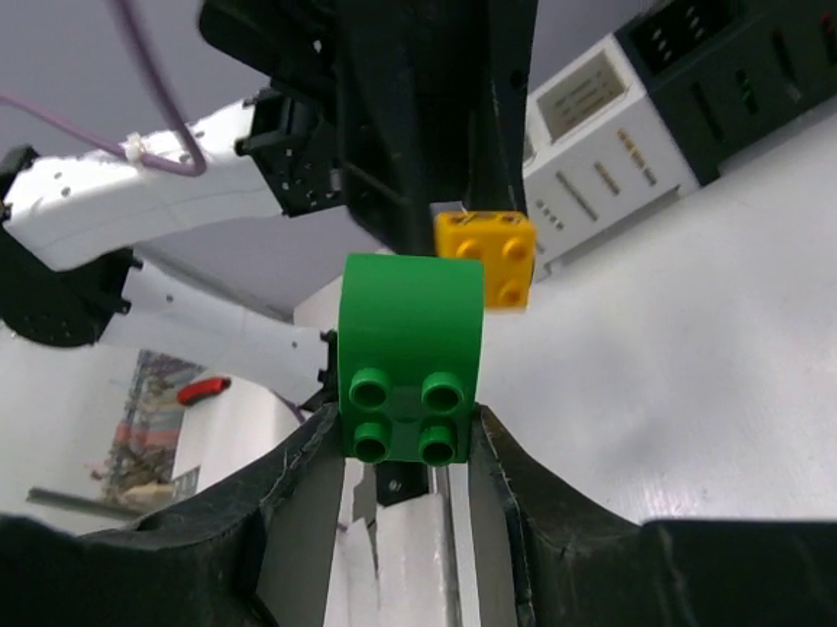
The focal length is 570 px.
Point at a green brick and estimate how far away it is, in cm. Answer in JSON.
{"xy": [411, 354], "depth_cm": 12.8}
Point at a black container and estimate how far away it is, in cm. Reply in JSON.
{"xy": [734, 65], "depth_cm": 44.1}
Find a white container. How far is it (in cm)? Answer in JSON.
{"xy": [591, 122], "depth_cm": 48.6}
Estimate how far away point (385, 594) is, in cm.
58.6
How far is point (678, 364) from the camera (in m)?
0.48
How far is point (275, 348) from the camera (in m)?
0.53
